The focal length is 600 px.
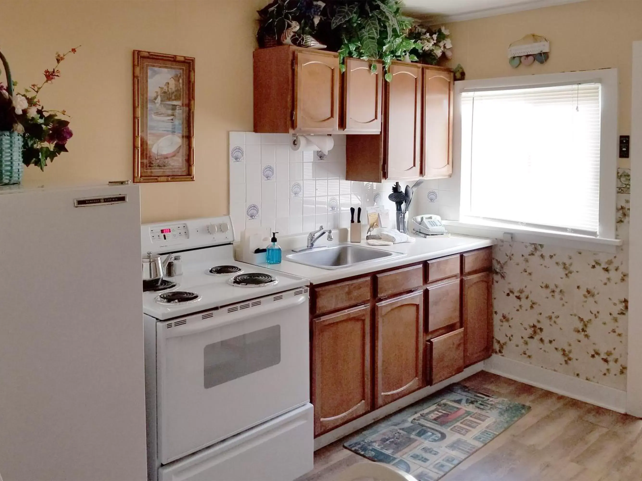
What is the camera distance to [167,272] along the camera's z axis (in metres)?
2.80

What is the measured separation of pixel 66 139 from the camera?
204cm

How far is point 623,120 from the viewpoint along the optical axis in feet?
11.1

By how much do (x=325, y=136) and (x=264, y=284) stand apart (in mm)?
1165

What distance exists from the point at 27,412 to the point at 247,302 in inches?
37.5

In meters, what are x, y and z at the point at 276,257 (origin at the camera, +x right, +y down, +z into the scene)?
(-0.23, 0.09, 3.17)

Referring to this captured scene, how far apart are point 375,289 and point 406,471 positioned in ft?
2.96

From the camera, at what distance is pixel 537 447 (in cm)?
311

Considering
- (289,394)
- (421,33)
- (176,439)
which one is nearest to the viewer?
(176,439)

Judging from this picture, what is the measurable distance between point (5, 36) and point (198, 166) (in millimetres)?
1019

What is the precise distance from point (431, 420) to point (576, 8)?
2.51 meters

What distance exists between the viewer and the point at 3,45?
2329mm

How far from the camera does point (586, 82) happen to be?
11.4ft

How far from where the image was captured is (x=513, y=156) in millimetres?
3903

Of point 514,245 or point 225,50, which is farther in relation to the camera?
point 514,245

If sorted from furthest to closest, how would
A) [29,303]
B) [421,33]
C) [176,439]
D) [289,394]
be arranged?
[421,33] → [289,394] → [176,439] → [29,303]

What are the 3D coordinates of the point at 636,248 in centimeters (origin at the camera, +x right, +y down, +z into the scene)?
(175, 5, 338)

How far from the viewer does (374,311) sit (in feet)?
10.5

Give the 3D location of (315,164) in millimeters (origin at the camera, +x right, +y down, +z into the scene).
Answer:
(-33, -452, 3603)

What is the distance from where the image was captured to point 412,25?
3995 millimetres

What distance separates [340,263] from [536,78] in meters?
1.63

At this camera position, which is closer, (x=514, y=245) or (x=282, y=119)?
(x=282, y=119)

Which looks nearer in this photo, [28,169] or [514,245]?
[28,169]
